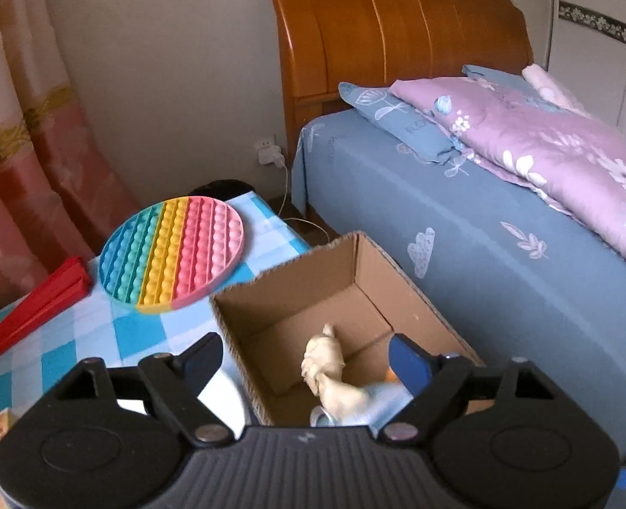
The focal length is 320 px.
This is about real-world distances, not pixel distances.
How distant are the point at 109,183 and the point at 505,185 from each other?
1.129 metres

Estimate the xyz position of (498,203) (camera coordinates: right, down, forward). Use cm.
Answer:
(41.8, -11.8, 63.4)

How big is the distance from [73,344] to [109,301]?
71 mm

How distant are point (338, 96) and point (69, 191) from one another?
2.817 ft

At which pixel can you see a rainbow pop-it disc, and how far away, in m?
(171, 253), 0.369 m

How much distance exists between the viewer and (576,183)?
1.686ft

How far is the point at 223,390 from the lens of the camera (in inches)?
7.10

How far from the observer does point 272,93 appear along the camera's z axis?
1.075 metres

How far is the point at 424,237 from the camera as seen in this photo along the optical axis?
2.270 ft

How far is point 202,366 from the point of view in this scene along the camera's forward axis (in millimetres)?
112

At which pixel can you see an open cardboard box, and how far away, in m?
(293,290), 0.278 m

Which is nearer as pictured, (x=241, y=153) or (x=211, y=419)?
(x=211, y=419)

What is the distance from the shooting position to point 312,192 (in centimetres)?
108.6

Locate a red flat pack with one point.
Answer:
[20,314]

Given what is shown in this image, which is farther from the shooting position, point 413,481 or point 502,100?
point 502,100

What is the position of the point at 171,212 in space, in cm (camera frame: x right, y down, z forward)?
(-20.1, -6.1, 42.4)

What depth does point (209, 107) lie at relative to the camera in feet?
3.245

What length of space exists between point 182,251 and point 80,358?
17.9cm

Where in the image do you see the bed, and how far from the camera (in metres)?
(481, 240), 0.561 metres

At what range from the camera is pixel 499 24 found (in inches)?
47.29

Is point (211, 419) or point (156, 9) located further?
point (156, 9)
